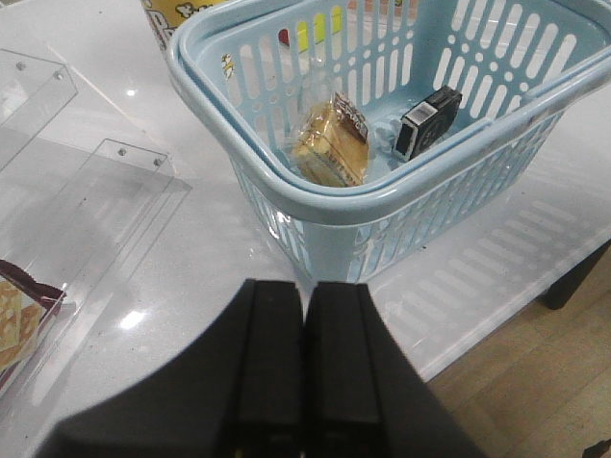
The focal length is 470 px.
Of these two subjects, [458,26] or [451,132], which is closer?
[458,26]

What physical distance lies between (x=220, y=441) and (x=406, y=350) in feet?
1.176

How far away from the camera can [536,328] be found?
1240 mm

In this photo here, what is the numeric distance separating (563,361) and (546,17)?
3.411 feet

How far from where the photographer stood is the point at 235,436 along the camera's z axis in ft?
0.234

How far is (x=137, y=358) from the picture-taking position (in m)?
0.407

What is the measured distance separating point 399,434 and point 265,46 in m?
0.390

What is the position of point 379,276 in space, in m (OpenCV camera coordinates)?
(0.069, 0.044, 0.440)

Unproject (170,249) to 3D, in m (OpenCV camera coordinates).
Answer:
(-0.133, 0.020, 0.468)

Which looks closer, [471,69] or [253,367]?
[253,367]

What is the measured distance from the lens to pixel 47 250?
473 millimetres

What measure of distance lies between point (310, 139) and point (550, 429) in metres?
1.032

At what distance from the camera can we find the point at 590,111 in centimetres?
54.7

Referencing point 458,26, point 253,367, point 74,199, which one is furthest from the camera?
point 74,199

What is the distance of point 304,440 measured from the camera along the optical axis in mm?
72

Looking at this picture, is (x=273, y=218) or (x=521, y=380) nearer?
(x=273, y=218)

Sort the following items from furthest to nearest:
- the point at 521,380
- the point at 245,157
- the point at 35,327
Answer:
1. the point at 521,380
2. the point at 35,327
3. the point at 245,157

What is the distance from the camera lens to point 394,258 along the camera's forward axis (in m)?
0.431

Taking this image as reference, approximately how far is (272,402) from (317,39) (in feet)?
1.350

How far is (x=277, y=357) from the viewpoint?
8.6 cm

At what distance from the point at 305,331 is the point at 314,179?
1.178 feet

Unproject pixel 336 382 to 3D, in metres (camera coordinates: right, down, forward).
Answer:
(0.005, 0.025, 0.078)

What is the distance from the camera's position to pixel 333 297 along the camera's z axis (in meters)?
0.107
